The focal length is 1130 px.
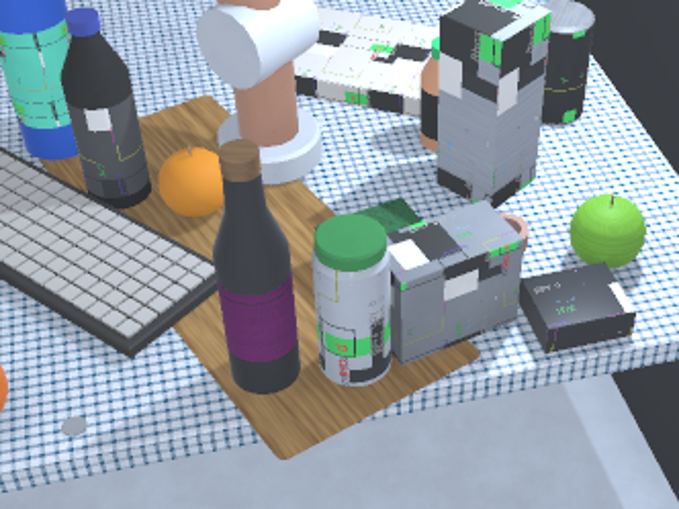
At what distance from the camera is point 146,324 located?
100.8 cm

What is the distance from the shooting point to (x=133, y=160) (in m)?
1.132

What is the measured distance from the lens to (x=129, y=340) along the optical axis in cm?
99.5

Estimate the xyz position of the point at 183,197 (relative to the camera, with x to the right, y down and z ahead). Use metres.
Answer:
(-0.150, -0.055, 1.103)

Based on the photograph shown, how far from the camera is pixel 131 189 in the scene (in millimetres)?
1148

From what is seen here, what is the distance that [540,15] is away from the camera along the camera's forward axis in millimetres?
1038

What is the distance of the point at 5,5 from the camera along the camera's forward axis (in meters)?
1.108

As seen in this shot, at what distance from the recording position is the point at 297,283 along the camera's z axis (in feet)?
3.490

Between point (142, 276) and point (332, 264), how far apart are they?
25.4 cm

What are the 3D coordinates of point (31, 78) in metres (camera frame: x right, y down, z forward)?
(-0.307, -0.175, 1.160)

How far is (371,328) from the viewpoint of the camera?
2.992 feet

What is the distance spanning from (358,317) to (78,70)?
373 millimetres

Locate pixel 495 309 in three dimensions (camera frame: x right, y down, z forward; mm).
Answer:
(138, 49, 989)

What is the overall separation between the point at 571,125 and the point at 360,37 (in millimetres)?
279

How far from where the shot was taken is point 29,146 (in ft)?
4.021
